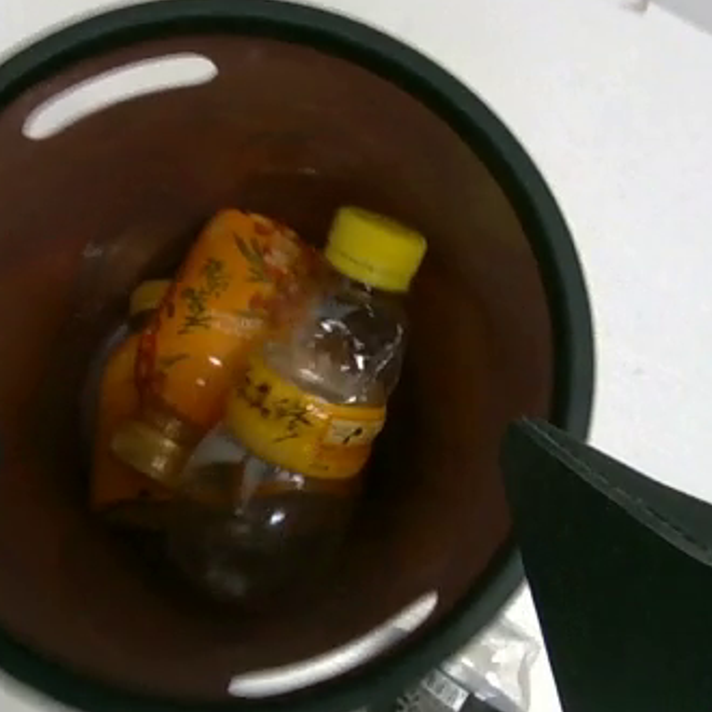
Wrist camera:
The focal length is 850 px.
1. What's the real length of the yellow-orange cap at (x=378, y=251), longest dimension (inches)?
1.3 inches
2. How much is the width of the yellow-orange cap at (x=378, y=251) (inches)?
0.9 inches
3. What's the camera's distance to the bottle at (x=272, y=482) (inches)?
11.5 inches
